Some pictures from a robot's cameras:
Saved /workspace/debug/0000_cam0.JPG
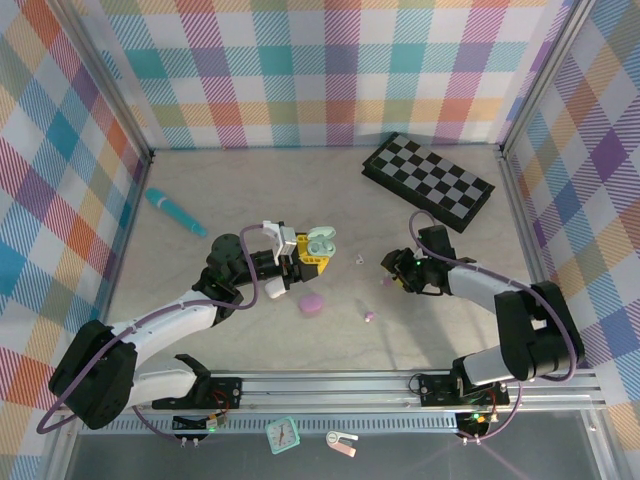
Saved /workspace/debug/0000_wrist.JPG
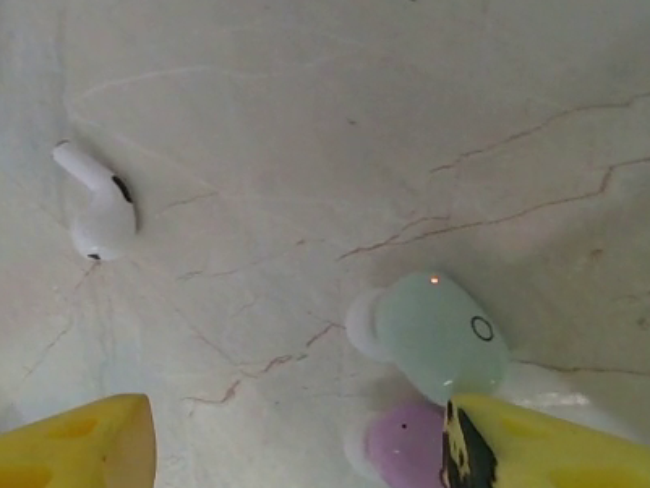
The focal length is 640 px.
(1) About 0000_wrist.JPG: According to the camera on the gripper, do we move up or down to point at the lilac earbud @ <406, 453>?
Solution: Down
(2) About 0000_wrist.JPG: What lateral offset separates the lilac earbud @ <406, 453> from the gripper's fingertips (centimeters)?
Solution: Right: 1.8 cm
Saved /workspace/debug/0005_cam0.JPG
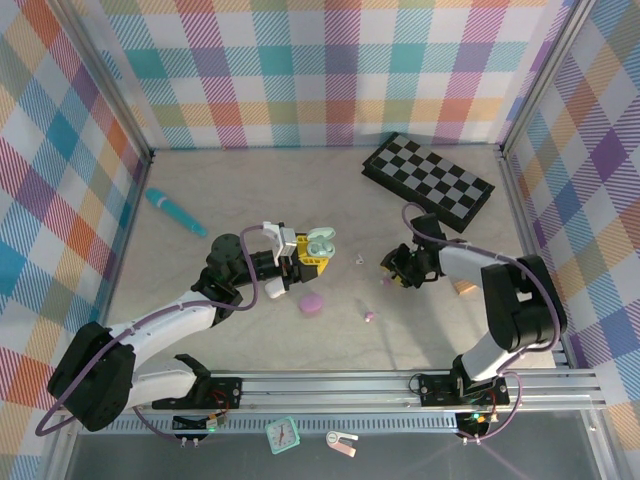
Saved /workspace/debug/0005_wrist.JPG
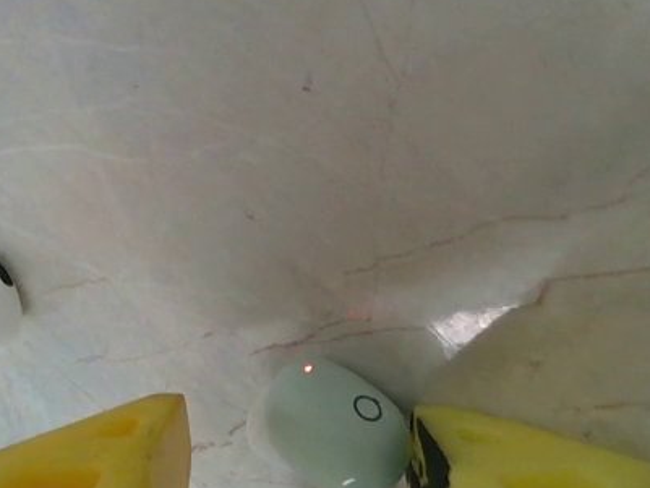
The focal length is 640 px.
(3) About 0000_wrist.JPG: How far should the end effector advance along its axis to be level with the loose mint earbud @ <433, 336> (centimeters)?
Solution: 1.0 cm
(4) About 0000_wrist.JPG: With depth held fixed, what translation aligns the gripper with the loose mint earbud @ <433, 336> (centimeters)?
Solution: Right: 2.1 cm; up: 0.8 cm
